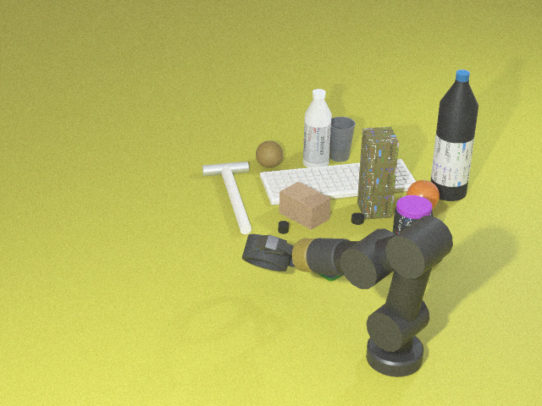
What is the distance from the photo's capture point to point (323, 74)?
10.024ft

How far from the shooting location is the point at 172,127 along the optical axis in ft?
9.093

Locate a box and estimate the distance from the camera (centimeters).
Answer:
[304,205], 235.8 centimeters

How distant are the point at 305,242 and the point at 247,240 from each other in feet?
0.497

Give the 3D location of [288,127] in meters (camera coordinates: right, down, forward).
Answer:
(0.046, -0.199, 2.783)

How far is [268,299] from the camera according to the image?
7.084ft

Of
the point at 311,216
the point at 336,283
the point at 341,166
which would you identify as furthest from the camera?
the point at 341,166

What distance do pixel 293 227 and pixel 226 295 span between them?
29.2cm

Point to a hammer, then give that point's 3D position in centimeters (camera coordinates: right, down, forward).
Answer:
(232,189), at (-9.0, -3.2, 246.9)

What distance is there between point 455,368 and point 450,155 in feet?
1.992

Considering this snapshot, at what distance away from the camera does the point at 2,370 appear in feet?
6.441

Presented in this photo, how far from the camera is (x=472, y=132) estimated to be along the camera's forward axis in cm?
240.4

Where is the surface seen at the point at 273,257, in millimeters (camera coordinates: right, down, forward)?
(4, 107, 2087)

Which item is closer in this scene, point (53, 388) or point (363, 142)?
point (53, 388)

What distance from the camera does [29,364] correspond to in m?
1.977

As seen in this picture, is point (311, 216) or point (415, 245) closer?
point (415, 245)

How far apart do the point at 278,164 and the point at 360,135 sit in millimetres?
280

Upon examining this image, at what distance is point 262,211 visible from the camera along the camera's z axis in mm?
2435

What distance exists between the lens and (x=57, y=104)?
287.0 centimetres
